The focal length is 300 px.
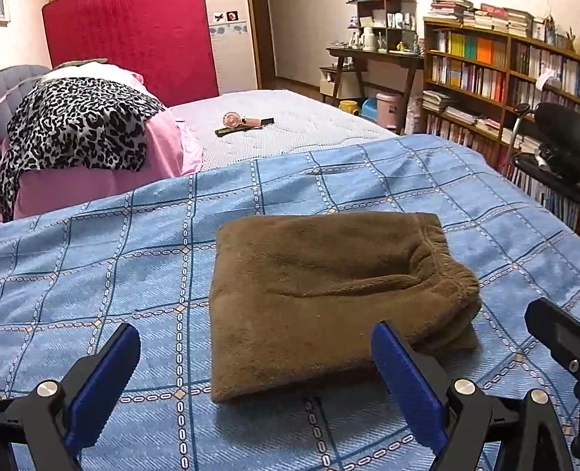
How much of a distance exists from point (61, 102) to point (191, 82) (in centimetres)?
232.8

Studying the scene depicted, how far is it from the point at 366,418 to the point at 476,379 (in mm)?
139

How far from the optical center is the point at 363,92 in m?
3.242

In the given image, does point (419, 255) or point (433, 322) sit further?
point (419, 255)

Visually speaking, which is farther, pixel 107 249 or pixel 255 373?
pixel 107 249

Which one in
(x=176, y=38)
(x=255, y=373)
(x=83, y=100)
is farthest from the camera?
(x=176, y=38)

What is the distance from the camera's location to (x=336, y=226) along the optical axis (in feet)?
1.083

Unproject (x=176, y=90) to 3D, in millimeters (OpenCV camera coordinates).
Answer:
(-1182, -1583, 2838)

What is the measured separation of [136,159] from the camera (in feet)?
2.882

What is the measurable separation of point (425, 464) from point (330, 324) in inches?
6.60

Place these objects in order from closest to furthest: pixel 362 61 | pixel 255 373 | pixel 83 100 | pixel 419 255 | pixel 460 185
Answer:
1. pixel 255 373
2. pixel 419 255
3. pixel 460 185
4. pixel 83 100
5. pixel 362 61

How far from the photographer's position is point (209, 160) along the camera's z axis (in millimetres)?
1224

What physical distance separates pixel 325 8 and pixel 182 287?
168.31 inches

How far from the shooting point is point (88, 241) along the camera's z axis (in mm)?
485

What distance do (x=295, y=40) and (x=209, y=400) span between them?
17.622 feet

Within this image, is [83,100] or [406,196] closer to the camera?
[406,196]

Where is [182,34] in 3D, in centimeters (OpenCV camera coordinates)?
(-108.6, -216.9, 257.5)

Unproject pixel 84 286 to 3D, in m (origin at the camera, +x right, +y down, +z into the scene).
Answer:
(-0.329, 0.083, 0.402)

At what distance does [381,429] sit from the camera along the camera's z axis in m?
0.232

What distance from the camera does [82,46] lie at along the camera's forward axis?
221.7 centimetres

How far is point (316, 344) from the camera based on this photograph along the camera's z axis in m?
0.227

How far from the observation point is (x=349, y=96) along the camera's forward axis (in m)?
3.223

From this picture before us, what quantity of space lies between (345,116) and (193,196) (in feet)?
4.579
